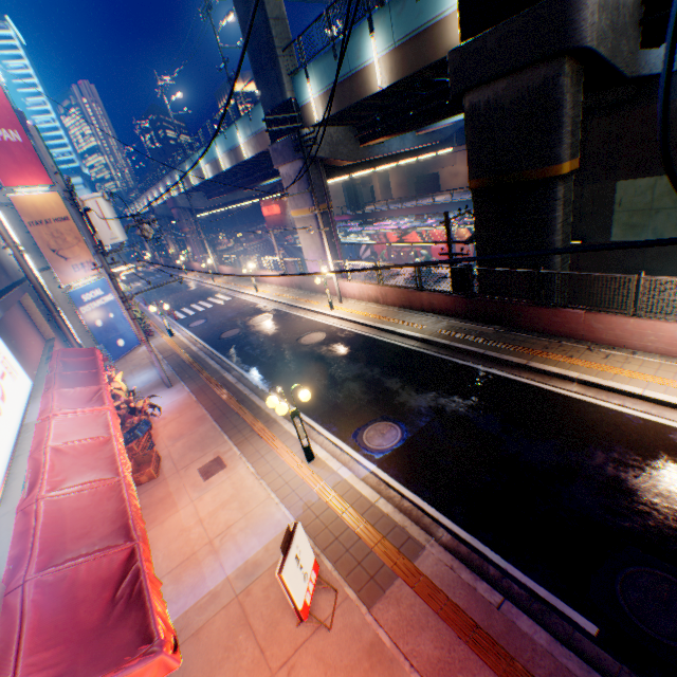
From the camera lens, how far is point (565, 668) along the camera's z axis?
4.41 m

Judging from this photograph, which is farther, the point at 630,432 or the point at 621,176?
the point at 621,176

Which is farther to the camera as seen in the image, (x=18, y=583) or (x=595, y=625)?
(x=595, y=625)

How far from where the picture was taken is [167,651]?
8.61 ft

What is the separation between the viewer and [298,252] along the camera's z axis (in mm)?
55219

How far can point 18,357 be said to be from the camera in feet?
25.3

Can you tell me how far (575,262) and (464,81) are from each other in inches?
532

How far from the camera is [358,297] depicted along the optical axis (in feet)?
62.4

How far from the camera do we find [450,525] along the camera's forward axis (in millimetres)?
6668

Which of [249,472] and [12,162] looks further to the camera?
[12,162]

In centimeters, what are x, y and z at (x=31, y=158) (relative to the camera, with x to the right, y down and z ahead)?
(-1487, -872, 1638)

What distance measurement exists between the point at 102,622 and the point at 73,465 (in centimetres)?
272

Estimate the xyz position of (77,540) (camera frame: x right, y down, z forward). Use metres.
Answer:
(-2.79, 2.16, 3.62)

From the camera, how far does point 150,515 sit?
8.44 metres

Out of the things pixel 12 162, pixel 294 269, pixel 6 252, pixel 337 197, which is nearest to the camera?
pixel 6 252

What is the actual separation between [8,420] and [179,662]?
5061 mm

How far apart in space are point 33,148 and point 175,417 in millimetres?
15646

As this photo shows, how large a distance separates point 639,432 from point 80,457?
427 inches

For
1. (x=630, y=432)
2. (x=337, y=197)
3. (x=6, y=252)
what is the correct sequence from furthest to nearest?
1. (x=337, y=197)
2. (x=6, y=252)
3. (x=630, y=432)

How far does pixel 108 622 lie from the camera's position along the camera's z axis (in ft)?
9.47

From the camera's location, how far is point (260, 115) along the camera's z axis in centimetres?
2266

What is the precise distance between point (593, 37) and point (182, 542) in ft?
53.8

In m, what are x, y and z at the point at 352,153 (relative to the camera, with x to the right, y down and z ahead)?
(0.91, -11.72, 21.50)
